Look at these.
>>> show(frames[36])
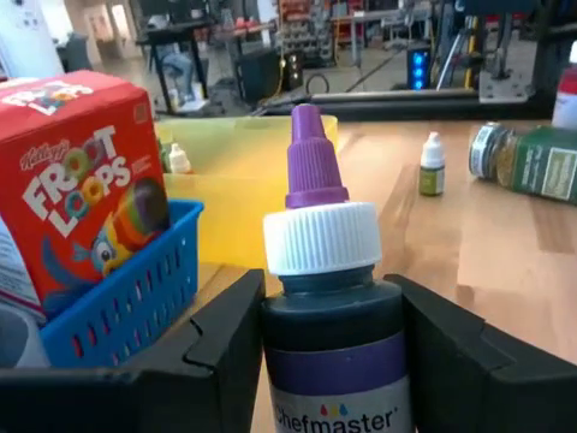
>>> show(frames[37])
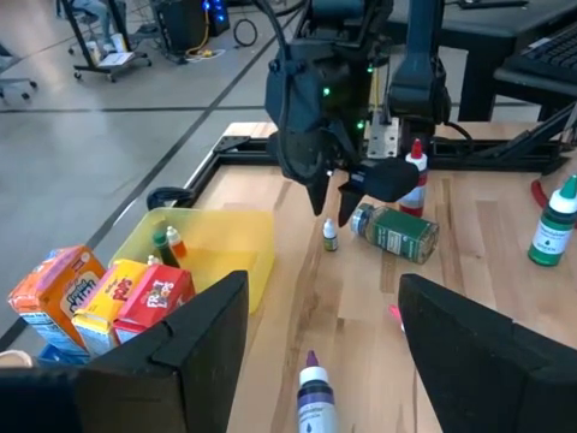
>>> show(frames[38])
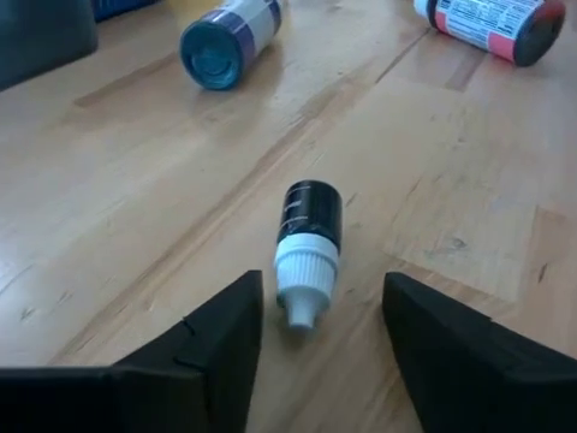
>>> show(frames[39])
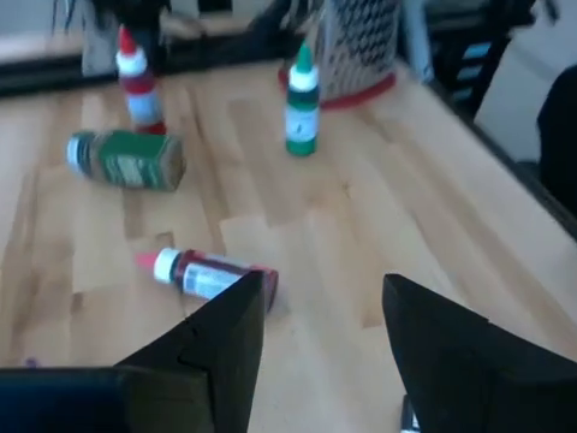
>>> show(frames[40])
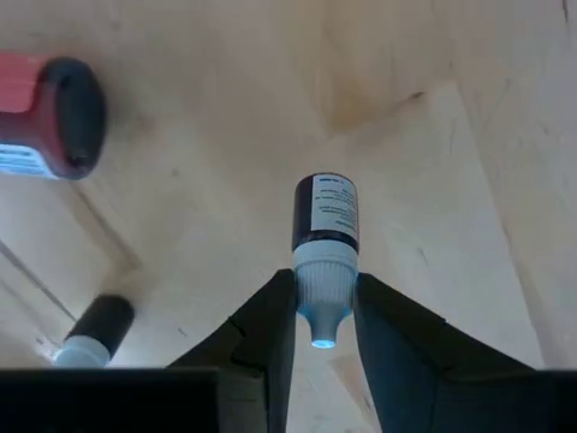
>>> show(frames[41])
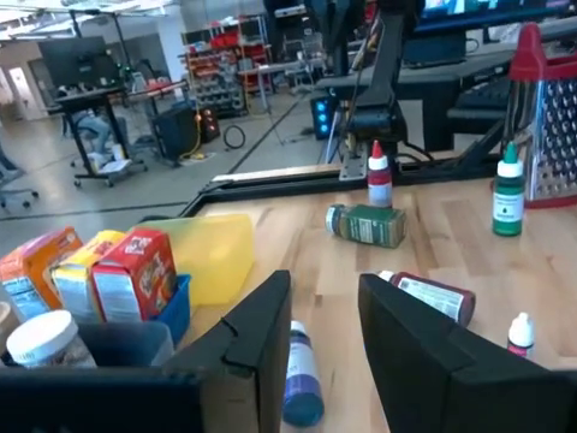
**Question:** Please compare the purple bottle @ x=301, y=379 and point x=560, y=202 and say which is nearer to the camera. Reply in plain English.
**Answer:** When the purple bottle @ x=301, y=379 and point x=560, y=202 are compared by distance to the camera, the closer is the purple bottle @ x=301, y=379.

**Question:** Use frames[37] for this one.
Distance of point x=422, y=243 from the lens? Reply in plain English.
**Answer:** From the lens, point x=422, y=243 is about 19.4 inches away.

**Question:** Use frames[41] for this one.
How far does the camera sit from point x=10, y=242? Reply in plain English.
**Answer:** The estimated depth of point x=10, y=242 from the camera is 123.8 inches.

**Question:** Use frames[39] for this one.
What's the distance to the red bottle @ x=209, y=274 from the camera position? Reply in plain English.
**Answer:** The distance from the camera to the red bottle @ x=209, y=274 is 12.4 inches.

